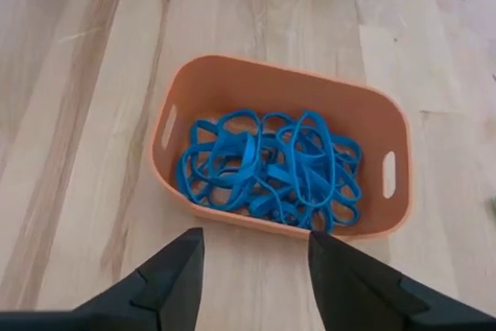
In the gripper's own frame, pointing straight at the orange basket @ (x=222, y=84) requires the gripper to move up.
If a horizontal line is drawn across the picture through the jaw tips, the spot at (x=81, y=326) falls below it.
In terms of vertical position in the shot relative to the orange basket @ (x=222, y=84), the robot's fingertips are further down.
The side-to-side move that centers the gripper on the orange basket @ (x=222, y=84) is 1.4 cm left.
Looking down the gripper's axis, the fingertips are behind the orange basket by 15.3 cm.
